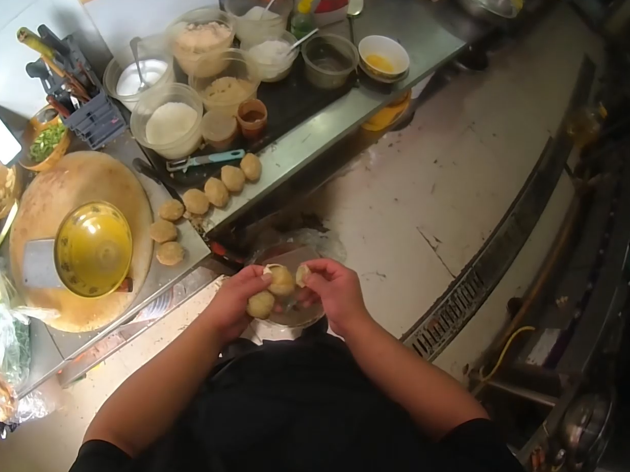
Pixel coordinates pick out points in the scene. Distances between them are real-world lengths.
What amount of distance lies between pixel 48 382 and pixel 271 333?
975 mm

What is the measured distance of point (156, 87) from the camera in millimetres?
586

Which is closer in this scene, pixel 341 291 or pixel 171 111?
pixel 341 291

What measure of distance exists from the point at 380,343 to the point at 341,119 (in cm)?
53.4

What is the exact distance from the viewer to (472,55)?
1337 mm

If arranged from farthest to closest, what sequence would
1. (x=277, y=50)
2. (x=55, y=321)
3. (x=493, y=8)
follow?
(x=493, y=8) → (x=277, y=50) → (x=55, y=321)

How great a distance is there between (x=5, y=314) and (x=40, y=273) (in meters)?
0.141

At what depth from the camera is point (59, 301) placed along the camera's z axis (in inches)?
20.78

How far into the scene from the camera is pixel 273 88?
0.708 metres

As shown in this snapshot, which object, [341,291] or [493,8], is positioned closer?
[341,291]

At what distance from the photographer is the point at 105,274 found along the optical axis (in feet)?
1.752

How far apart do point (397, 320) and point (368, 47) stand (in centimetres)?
122.0

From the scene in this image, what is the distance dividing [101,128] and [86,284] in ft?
1.248

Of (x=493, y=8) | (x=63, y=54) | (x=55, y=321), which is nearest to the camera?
(x=63, y=54)

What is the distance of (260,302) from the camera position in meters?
0.455

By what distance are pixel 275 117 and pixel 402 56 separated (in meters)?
0.402

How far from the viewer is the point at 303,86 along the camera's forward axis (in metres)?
0.717

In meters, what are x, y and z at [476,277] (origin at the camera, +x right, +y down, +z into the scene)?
(0.924, 0.245, 1.604)

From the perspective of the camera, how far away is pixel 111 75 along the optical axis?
1.831ft

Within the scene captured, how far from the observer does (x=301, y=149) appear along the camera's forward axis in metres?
0.704

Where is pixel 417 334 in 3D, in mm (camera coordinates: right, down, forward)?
(537, 502, 1497)

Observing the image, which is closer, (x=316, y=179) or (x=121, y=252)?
(x=121, y=252)

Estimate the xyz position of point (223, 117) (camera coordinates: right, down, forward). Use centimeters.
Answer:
(-18.1, -24.1, 58.5)
